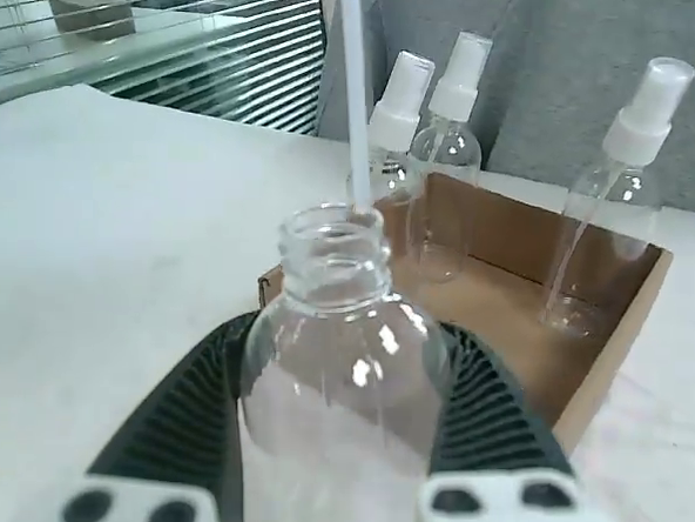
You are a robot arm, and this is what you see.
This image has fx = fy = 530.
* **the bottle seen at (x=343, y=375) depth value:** 0.108 metres.
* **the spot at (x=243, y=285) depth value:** 0.363 metres.
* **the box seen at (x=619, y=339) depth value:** 0.233 metres.
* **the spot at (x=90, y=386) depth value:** 0.289 metres.
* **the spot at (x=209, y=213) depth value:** 0.439 metres.
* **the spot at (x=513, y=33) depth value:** 0.434 metres.
